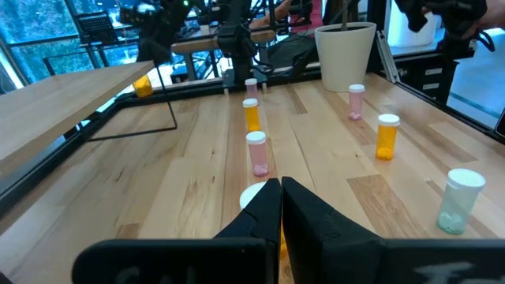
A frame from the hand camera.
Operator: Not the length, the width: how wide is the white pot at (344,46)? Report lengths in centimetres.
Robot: 11.2 centimetres.
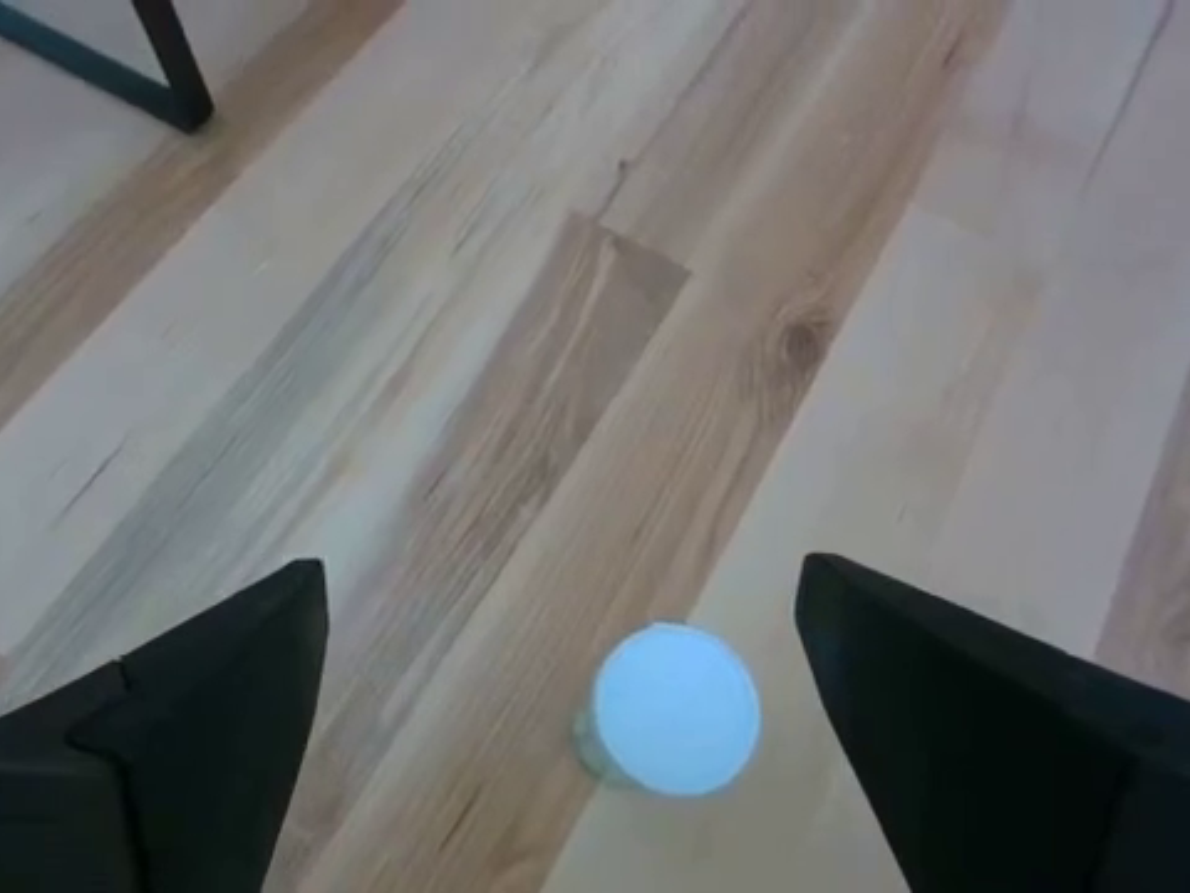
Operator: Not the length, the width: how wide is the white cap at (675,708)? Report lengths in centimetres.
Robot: 2.6 centimetres.
